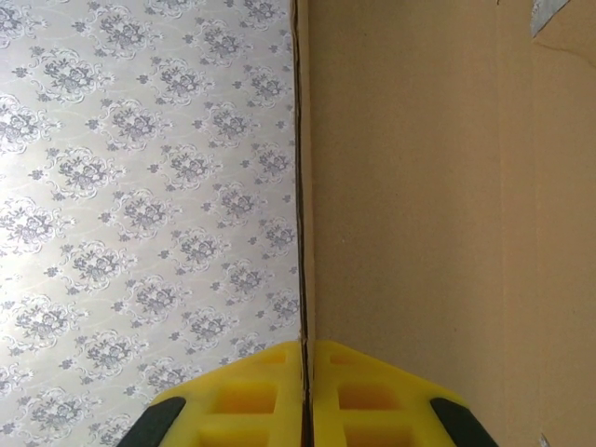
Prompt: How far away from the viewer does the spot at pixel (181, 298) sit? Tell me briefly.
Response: Estimated at 51.1 centimeters.

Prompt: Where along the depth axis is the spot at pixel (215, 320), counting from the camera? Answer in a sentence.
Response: It's roughly 53.7 centimeters from the lens.

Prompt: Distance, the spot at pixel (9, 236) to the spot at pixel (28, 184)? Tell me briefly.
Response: Around 6.2 centimeters.

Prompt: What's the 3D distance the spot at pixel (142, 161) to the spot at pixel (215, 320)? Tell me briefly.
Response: 24.6 centimeters

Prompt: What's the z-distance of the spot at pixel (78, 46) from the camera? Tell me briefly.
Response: About 43.9 centimeters.

